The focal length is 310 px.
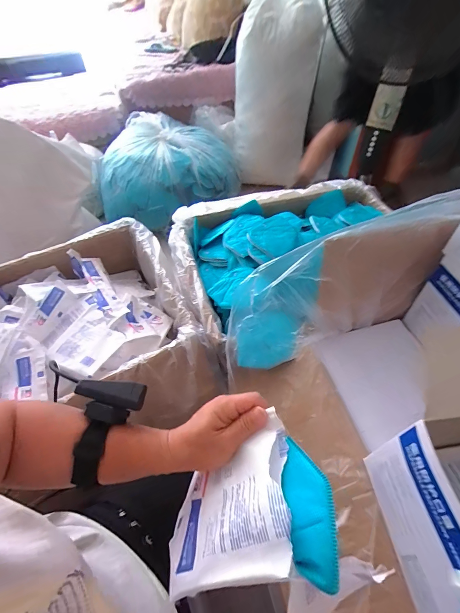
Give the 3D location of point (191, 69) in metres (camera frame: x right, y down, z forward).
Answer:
(-0.226, -1.395, 1.801)

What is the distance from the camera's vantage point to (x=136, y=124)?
1.479 metres

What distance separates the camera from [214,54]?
178.5 centimetres

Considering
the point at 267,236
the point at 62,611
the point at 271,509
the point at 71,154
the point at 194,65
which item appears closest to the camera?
the point at 62,611

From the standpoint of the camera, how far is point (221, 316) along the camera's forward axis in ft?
2.311

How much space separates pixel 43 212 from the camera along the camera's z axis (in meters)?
1.253

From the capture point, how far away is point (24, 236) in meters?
1.359

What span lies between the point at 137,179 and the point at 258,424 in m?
1.396

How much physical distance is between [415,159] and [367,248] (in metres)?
1.481

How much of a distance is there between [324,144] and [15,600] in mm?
1689

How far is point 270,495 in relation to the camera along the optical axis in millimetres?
252

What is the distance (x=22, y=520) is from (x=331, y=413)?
428 millimetres

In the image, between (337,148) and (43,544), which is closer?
(43,544)

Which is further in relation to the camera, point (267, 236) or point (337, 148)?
point (337, 148)

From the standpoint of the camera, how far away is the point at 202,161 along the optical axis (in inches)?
62.25

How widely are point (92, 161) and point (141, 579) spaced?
64.15 inches

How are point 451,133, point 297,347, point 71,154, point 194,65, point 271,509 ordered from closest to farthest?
point 271,509 → point 297,347 → point 71,154 → point 451,133 → point 194,65

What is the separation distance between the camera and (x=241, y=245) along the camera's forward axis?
69.4 cm

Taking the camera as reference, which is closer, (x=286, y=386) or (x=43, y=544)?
(x=43, y=544)

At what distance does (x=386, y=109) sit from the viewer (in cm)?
88.8

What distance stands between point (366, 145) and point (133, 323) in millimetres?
936

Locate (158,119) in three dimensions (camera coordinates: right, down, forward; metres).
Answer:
(-0.358, -0.939, 1.536)

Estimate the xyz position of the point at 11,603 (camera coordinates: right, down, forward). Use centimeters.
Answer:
(-12.2, 16.5, 17.0)
